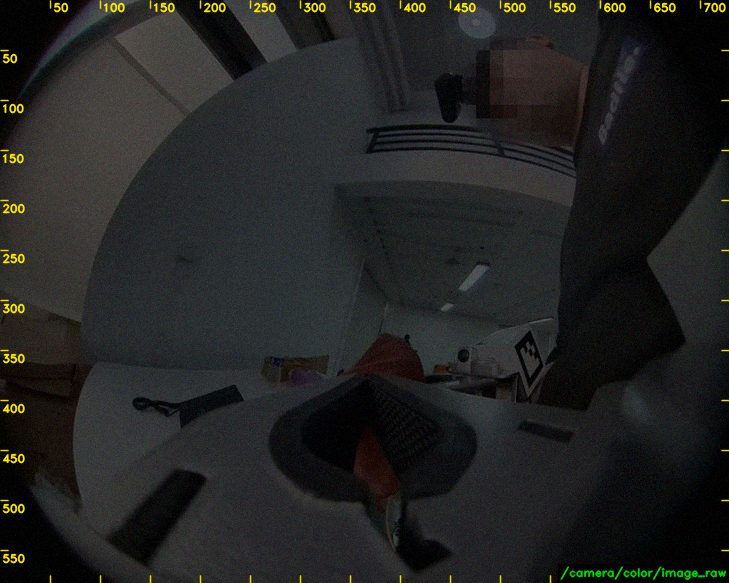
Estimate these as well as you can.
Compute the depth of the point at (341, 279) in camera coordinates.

approximately 6.3 feet

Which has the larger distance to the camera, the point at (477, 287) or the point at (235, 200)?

the point at (477, 287)

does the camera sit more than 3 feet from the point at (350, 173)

yes

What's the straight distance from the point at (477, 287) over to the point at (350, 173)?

approximately 10.1 feet

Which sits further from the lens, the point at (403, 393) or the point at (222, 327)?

the point at (222, 327)

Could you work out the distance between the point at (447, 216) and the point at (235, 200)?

approximately 6.4 feet

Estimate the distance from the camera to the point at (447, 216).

approximately 5.8 feet

